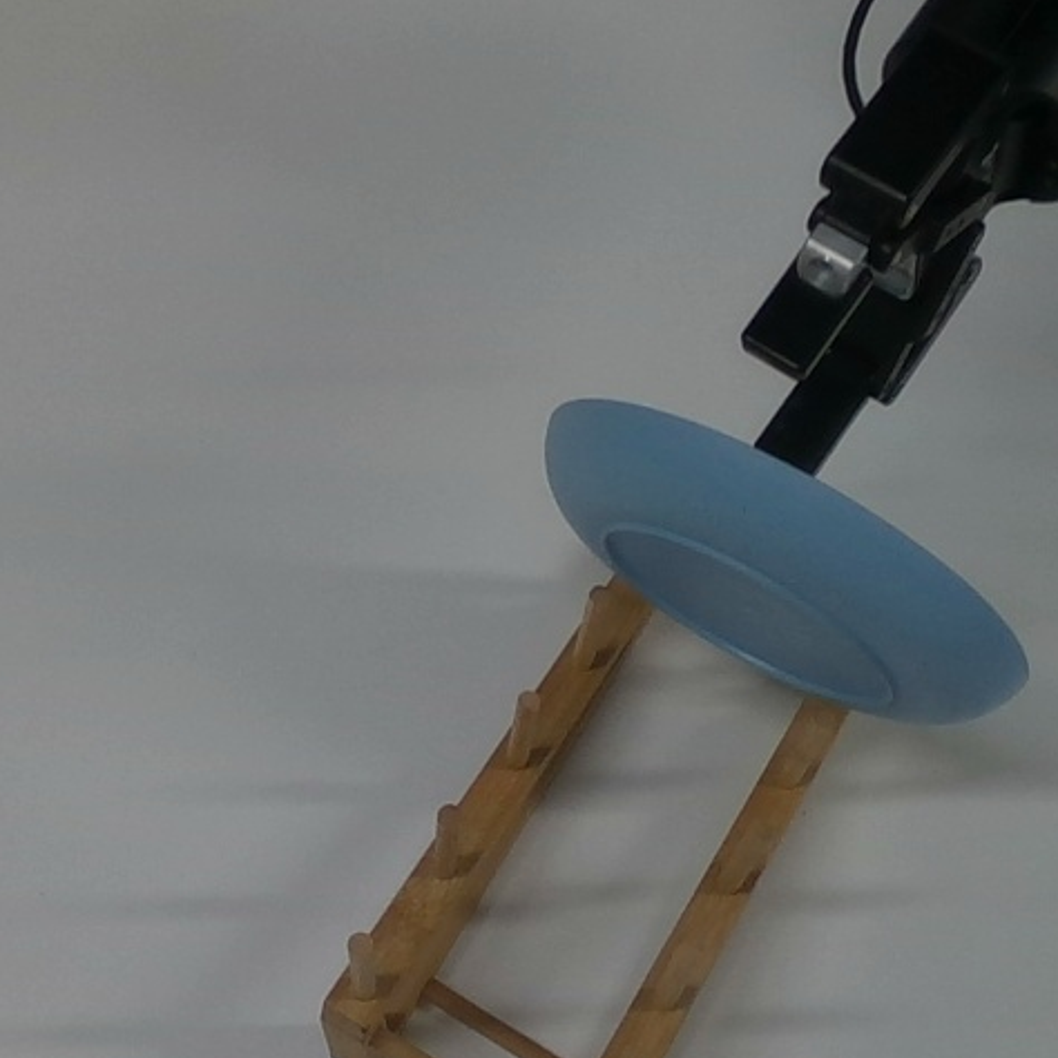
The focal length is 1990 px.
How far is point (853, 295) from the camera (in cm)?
55.8
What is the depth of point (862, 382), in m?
0.649
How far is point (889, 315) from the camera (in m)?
0.640
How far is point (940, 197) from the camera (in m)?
0.587
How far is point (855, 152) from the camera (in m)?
0.549
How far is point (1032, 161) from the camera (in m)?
0.614
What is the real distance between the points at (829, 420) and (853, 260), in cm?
10.0
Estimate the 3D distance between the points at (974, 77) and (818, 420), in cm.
13.4
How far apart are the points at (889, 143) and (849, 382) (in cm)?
8.5
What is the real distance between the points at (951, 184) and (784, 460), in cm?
10.7
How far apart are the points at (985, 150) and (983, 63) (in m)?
0.049
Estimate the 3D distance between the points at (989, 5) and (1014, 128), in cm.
3.7
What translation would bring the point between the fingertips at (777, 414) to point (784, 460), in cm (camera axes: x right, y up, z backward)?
0.8, -1.3, -4.1
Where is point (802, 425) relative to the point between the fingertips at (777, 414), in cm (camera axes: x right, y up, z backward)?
1.4, -0.2, -4.4
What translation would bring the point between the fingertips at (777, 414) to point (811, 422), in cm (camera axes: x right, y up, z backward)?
1.7, -0.1, -4.3
